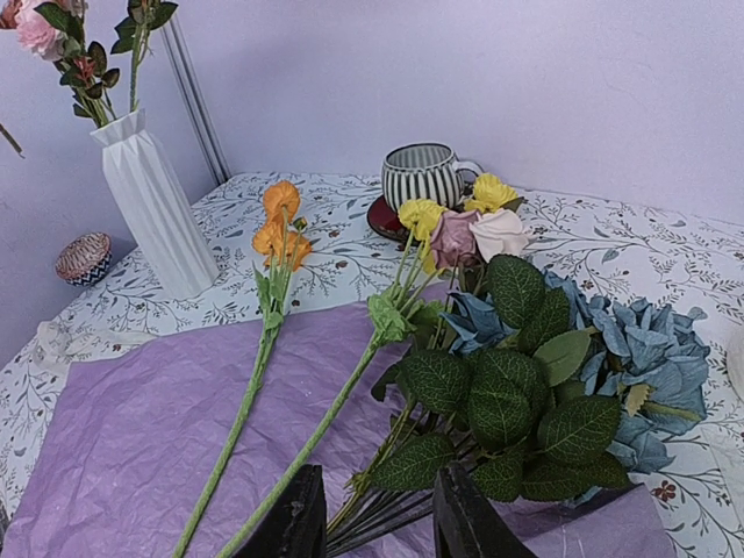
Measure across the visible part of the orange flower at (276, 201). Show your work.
Physical size ≈ 4.8 cm
Opposite edges: (264, 201), (299, 201)
Size in pixels = 299 − 264 = 35 px
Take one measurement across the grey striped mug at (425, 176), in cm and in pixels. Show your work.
Physical size ≈ 12.0 cm
Opposite edges: (381, 180), (482, 171)
Size in pixels = √((482 − 381)² + (180 − 171)²) = 101 px
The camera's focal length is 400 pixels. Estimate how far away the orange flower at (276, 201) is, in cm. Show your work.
Distance = focal length × physical size / size in pixels = 400 × 4.8 / 35 = 54.9 cm
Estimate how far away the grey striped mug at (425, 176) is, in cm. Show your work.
Distance = focal length × physical size / size in pixels = 400 × 12.0 / 101 = 47.5 cm
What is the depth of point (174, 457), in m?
0.285
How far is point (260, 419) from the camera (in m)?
0.308
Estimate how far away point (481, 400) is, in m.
0.198
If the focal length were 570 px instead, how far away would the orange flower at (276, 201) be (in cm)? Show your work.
Distance = focal length × physical size / size in pixels = 570 × 4.8 / 35 = 78.2 cm
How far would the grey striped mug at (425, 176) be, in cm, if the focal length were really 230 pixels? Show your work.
Distance = focal length × physical size / size in pixels = 230 × 12.0 / 101 = 27.3 cm
